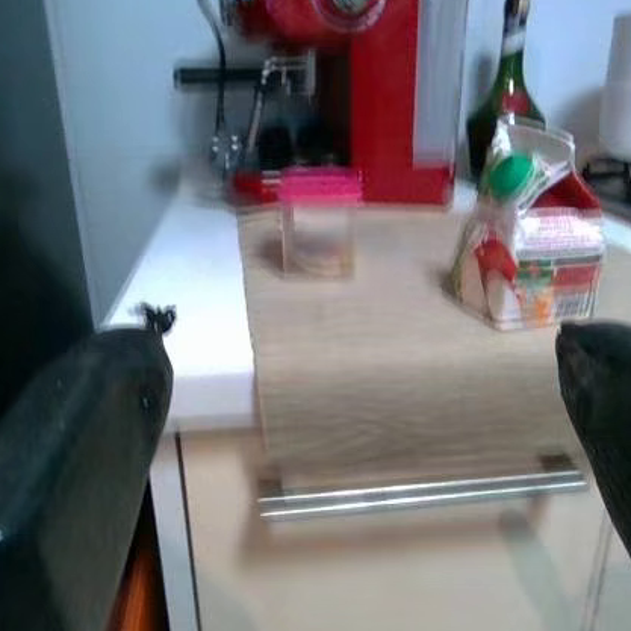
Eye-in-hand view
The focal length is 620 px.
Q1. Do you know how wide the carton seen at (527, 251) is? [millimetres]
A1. Approximately 79 mm.

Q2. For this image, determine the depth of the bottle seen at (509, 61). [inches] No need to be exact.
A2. 30 in from the camera.

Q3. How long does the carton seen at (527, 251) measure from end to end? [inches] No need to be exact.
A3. Roughly 5 in at its longest.

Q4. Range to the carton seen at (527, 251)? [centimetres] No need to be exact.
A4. Maybe 35 cm.

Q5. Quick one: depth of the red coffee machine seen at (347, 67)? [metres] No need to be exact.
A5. That's 0.64 m.

